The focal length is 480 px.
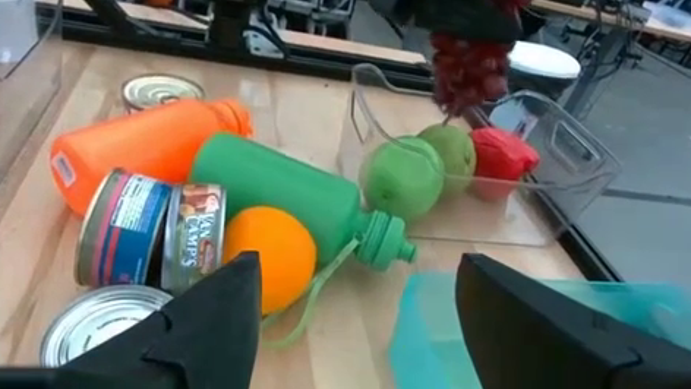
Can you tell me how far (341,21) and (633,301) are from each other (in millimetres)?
2120

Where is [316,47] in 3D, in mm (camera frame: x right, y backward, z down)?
(-48, -763, -237)

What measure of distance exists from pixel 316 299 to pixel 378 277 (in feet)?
0.212

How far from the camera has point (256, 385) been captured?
303mm

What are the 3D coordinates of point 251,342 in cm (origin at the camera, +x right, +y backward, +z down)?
(-1.9, -9.2, 2.9)

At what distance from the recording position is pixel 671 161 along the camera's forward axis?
3232 millimetres

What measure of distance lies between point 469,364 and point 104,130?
13.10 inches

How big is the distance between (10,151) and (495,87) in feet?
1.392

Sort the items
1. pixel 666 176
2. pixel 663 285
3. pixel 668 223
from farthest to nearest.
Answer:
1. pixel 666 176
2. pixel 668 223
3. pixel 663 285

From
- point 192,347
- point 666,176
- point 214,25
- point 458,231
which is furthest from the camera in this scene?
point 666,176

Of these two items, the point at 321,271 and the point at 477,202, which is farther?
the point at 477,202

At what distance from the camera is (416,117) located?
0.687 metres

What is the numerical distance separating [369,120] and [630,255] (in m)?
2.223

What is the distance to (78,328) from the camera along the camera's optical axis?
264 millimetres

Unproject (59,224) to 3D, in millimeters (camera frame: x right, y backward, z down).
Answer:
(-226, -358, 24)

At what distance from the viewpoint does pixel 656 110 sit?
3.995 metres

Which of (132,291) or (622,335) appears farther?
(132,291)

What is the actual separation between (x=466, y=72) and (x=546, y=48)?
6.686 feet

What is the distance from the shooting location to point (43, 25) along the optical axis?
1.830ft

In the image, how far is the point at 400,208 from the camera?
1.427 ft

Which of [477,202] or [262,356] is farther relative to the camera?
[477,202]

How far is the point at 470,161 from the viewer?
51.4cm

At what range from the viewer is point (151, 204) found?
0.294 metres
